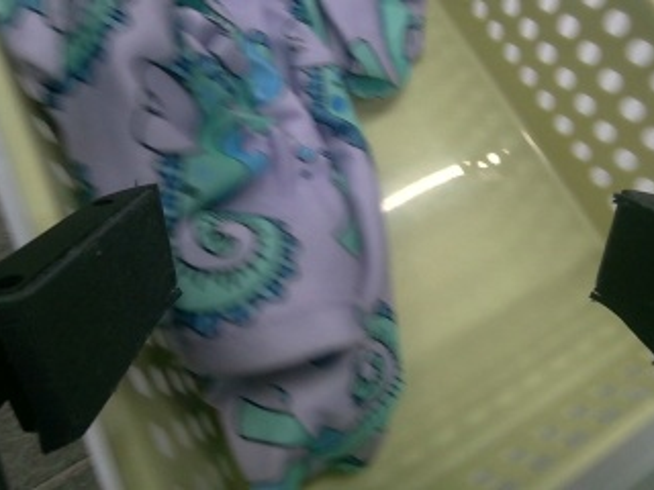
Which is at less depth: the point at (362, 58) or the point at (229, 284)?
=> The point at (229, 284).
How far off is the point at (581, 272) from whoever took this picture, in cm? Round it. Say it as you would aloud.
=> Twenty centimetres.
please estimate depth for the point at (415, 119)
[cm] Round it. Say it as you would aloud.
=> Twenty-two centimetres.
Which is closest to the camera between the point at (358, 66) and the point at (207, 60)?
=> The point at (207, 60).
Guess how far the point at (397, 246) is from the lens. [cm] Round it. Say it as you would aloud.
=> Twenty centimetres.
What's the spatial distance between the point at (229, 284) and the point at (358, 66), in cm? Round it. Say it as you would aloud.
=> Thirteen centimetres.
